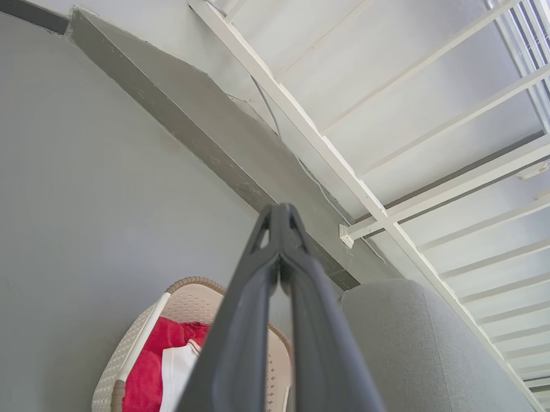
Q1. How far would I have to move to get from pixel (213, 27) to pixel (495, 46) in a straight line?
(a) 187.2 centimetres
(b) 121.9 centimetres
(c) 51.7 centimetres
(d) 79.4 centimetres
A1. d

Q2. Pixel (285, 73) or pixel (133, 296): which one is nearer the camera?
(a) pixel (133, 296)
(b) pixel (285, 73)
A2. a

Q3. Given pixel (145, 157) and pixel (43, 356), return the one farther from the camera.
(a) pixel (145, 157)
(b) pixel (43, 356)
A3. a

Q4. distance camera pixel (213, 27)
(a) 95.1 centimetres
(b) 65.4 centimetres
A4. b

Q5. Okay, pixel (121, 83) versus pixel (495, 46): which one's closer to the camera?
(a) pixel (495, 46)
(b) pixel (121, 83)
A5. b

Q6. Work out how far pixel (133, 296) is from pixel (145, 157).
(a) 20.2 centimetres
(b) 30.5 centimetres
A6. b

